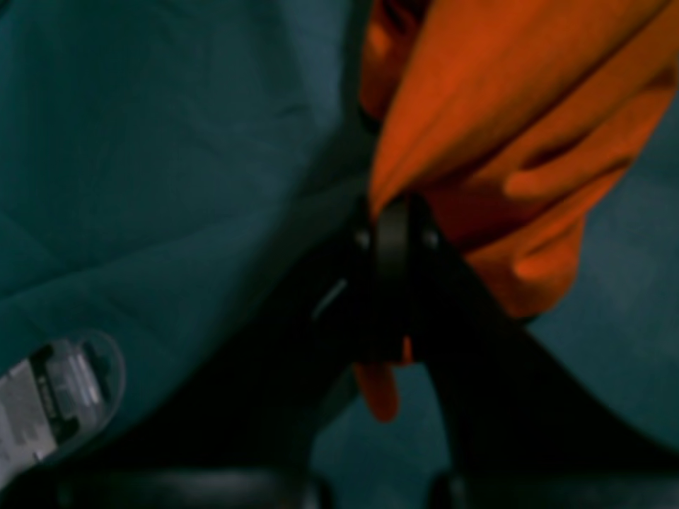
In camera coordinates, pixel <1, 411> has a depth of 19.2 centimeters.
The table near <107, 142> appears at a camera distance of 21.7 centimeters.
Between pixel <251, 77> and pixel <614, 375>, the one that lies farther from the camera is pixel <251, 77>.
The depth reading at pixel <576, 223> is 14.0 centimeters.
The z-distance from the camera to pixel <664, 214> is 13.5 centimeters.
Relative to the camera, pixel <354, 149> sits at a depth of 17.6 centimeters.
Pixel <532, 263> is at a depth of 13.8 centimeters.
